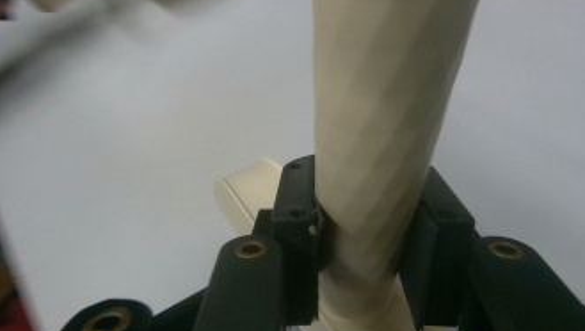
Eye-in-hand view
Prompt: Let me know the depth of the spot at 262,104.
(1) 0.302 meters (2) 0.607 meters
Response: 1

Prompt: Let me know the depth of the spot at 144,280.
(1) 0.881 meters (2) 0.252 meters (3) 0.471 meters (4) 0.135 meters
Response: 2

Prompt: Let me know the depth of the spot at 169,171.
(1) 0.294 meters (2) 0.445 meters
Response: 1

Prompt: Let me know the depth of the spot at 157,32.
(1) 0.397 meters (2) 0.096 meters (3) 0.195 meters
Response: 1

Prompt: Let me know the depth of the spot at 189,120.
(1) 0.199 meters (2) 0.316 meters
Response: 2

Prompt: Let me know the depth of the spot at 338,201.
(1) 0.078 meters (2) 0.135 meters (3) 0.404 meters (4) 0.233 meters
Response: 1

